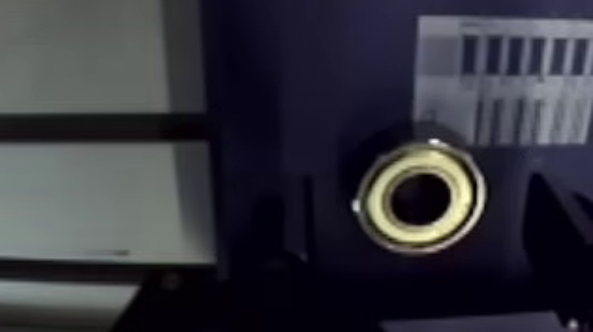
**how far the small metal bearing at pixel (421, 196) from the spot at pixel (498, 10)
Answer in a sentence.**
distance from the small metal bearing at pixel (421, 196) to the spot at pixel (498, 10) is roughly 2.1 inches

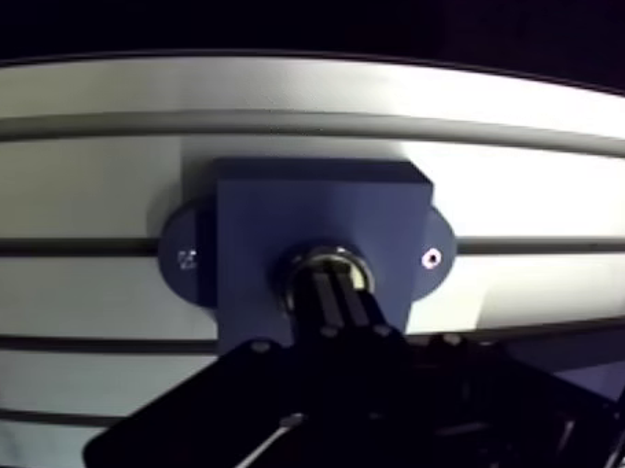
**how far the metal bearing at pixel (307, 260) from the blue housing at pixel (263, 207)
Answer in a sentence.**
distance from the metal bearing at pixel (307, 260) to the blue housing at pixel (263, 207) is roughly 0.9 inches

